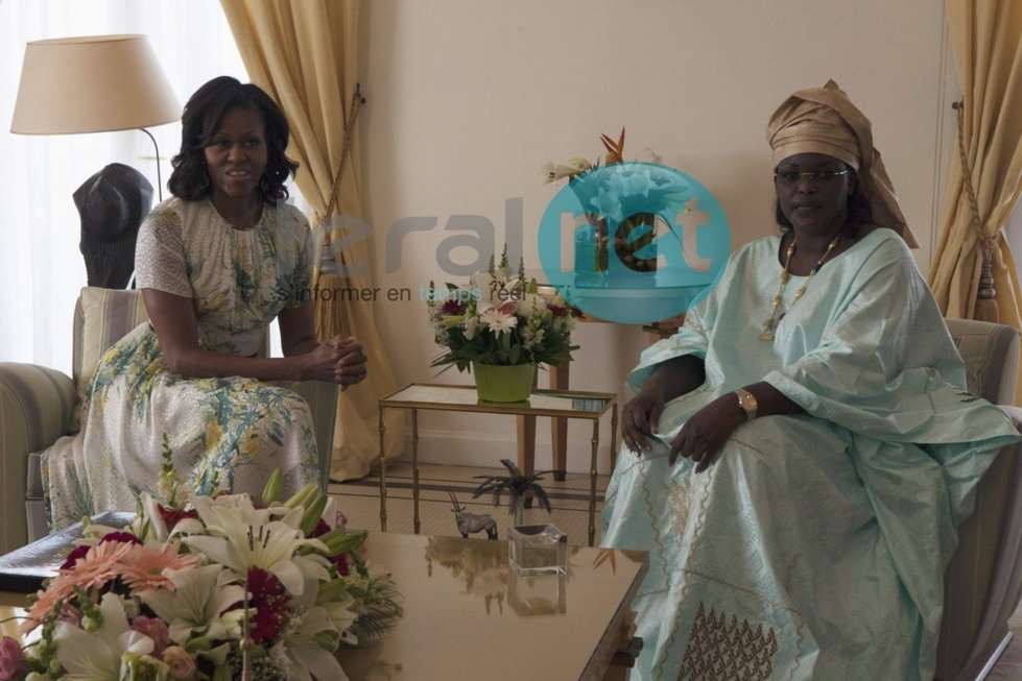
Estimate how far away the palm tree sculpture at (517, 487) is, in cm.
287.3
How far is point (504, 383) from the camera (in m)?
3.17
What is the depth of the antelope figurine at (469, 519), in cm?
254.9
